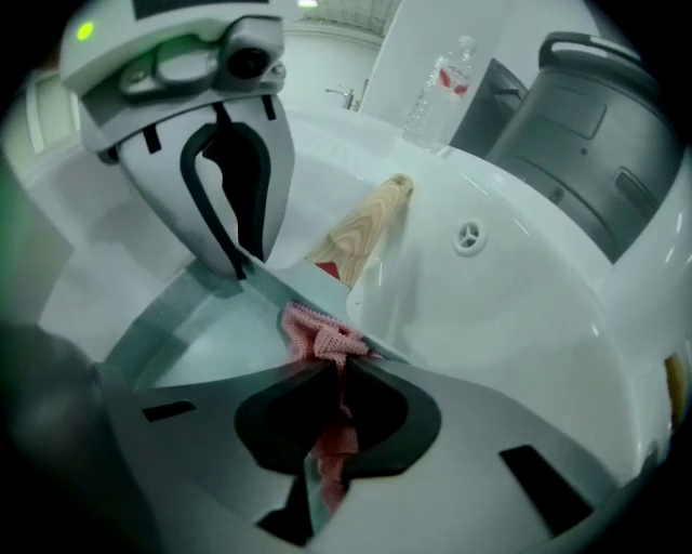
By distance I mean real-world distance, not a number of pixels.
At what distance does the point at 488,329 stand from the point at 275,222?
14.2 cm

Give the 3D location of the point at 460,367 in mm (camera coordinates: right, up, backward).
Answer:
(64, -52, -72)

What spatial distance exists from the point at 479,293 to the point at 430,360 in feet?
0.168

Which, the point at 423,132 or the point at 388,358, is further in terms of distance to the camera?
the point at 423,132

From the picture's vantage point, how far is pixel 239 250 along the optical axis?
3.85 inches

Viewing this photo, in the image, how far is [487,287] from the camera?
0.243ft

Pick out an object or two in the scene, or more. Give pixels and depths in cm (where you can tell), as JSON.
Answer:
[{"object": "grey appliance", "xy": [589, 130]}, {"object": "pink mesh scrubber", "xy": [319, 335]}, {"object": "water bottle", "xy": [439, 93]}, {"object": "handle", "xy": [362, 234], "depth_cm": 11.4}]

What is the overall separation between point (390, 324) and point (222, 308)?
0.454 ft

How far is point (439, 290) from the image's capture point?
0.351 ft

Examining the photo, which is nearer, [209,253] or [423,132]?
[209,253]

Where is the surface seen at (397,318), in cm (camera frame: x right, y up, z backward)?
(4.5, -3.8, -13.3)

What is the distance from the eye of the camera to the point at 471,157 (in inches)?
7.29

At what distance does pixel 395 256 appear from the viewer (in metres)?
0.153

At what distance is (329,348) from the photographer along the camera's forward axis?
0.105 m

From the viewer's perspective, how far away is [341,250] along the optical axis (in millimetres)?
108

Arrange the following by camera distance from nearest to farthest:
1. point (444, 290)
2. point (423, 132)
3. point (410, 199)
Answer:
point (444, 290) → point (410, 199) → point (423, 132)

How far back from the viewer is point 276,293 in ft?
0.365

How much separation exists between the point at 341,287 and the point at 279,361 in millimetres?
68
